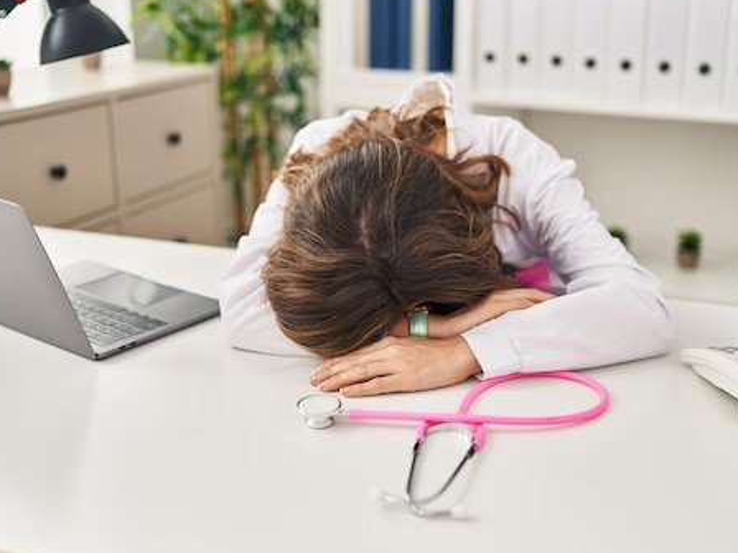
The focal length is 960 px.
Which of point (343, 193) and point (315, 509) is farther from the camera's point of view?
point (343, 193)

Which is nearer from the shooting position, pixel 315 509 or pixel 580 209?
pixel 315 509

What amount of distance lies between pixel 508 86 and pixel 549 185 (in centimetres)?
125

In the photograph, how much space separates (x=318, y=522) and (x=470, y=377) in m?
0.37

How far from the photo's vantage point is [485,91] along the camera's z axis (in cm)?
264

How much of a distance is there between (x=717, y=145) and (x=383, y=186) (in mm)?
1829

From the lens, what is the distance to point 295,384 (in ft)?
3.93

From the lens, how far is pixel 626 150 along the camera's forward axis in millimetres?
2841

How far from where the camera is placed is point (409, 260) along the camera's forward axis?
1159mm

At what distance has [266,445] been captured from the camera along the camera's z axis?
1.04m

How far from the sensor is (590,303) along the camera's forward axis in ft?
4.04

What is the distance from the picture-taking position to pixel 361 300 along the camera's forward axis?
1.16m

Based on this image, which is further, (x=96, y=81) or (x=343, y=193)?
(x=96, y=81)

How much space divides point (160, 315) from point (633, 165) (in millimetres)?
1837

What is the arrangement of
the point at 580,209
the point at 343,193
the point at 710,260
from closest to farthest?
the point at 343,193 → the point at 580,209 → the point at 710,260

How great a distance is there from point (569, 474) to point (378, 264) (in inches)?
13.3

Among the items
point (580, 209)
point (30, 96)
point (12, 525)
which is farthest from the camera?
point (30, 96)

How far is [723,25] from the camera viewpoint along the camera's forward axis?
2308 millimetres

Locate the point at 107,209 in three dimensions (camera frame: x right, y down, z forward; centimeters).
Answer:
(-65, -17, 243)

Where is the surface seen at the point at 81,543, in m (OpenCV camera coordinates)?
(-0.26, 0.24, 0.87)

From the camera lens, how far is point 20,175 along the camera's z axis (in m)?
2.16

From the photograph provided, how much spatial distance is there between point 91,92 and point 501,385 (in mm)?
1533

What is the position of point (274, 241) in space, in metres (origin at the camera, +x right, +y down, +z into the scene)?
(-0.13, -0.05, 1.38)
